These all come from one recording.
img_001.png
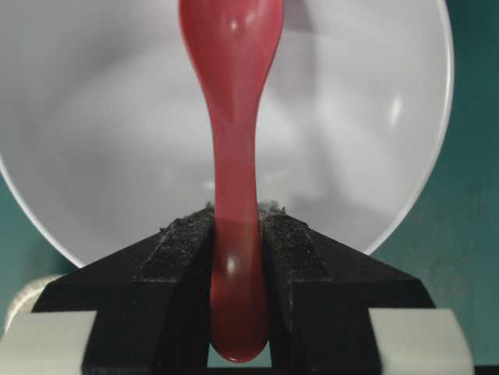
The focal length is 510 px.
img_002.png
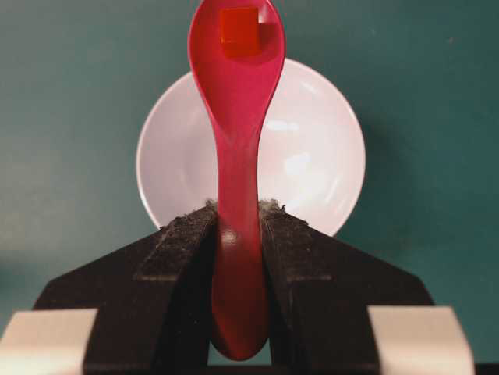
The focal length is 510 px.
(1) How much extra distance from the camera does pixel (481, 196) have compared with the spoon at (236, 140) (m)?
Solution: 0.216 meters.
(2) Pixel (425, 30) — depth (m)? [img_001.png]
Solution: 0.166 meters.
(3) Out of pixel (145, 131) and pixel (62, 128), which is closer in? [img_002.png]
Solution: Pixel (145, 131).
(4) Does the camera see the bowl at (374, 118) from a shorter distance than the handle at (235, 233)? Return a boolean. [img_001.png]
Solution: False
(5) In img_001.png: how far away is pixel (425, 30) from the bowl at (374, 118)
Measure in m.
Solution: 0.038 meters.
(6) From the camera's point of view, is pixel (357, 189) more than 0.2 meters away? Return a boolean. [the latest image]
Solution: True
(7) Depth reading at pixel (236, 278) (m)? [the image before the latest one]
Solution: 0.146 meters.
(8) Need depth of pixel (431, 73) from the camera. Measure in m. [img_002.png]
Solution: 0.410 meters.
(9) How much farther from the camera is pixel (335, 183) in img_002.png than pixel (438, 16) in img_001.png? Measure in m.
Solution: 0.195 meters.
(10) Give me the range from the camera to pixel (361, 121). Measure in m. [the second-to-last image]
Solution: 0.197 meters.
